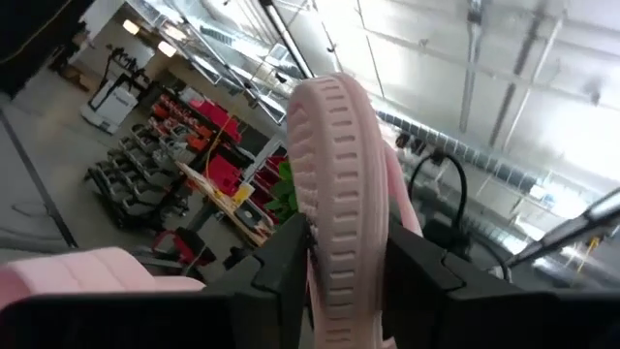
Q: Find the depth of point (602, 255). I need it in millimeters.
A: 3848
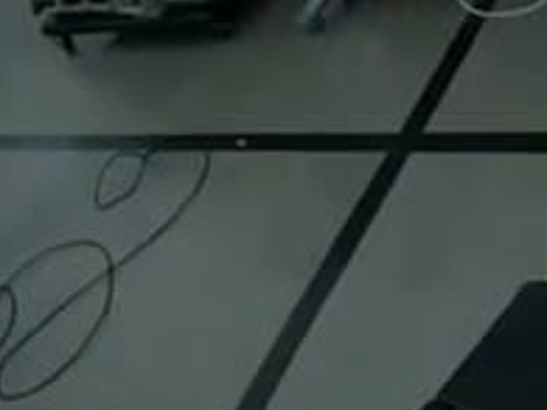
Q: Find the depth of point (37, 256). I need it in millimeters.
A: 2882
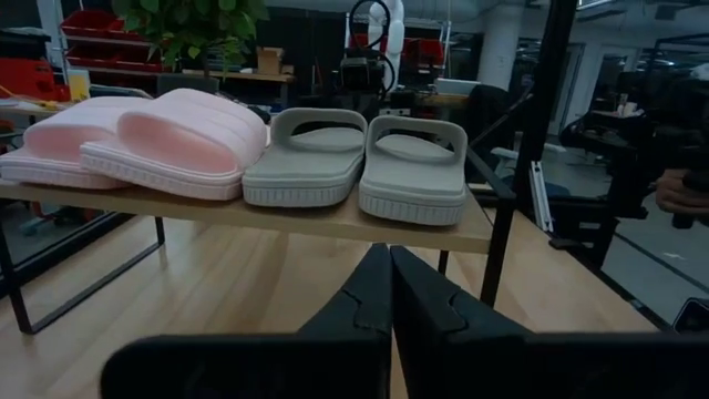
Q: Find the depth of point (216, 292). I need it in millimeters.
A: 417
